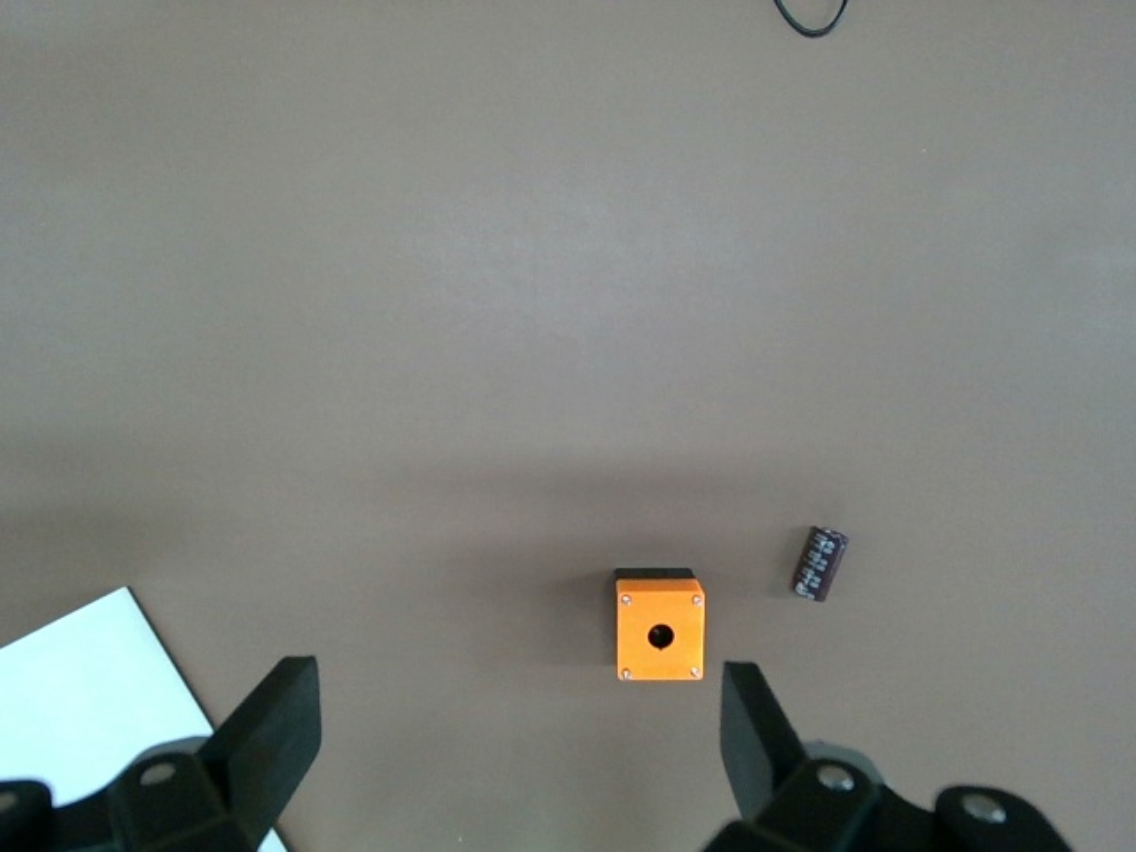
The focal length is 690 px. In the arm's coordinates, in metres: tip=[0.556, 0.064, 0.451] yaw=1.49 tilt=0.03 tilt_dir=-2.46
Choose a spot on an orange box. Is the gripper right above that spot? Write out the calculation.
Orange box: at (657, 625)
Spot straight below the gripper: (567, 448)
Error right in the picture: about 0.076 m
Error up in the picture: about -0.147 m
Picture right, in the arm's axes = (cos(yaw), sin(yaw)) = (cos(1.49), sin(1.49)) = (0.081, 0.997)
Picture up, in the arm's axes = (-sin(yaw), cos(yaw)) = (-0.997, 0.081)
Move = error right * picture right + error up * picture up = 0.076 * (0.081, 0.997) + (-0.147) * (-0.997, 0.081) = (0.153, 0.064) m
Target = tip + move = (0.556, 0.064) + (0.153, 0.064) = (0.709, 0.128) m
Distance to move = sqrt(0.153^2 + 0.064^2) = 0.166 m
Lined up (within 0.02 m)? 0.166 >= 0.02, so no
